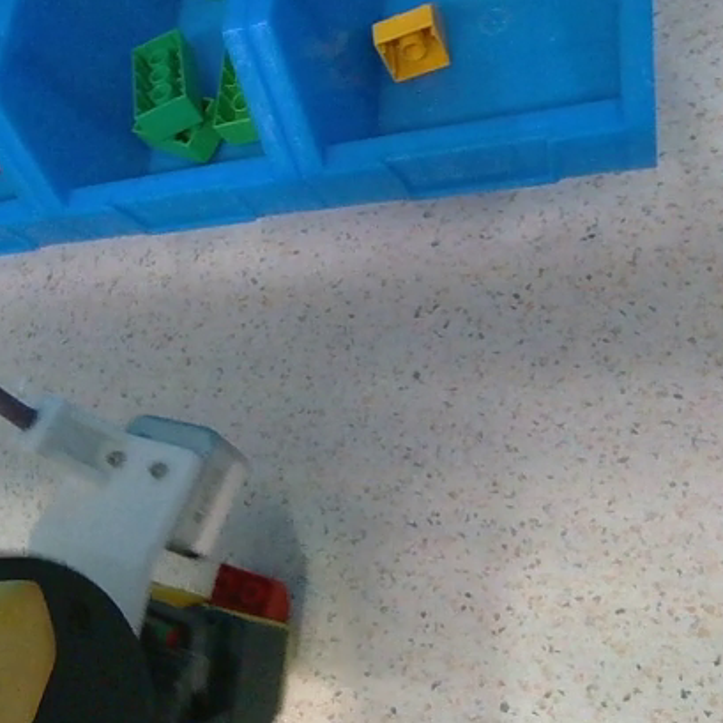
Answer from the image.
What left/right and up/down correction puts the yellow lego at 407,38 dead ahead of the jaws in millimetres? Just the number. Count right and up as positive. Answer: +11, +63
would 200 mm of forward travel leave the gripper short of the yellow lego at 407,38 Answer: yep
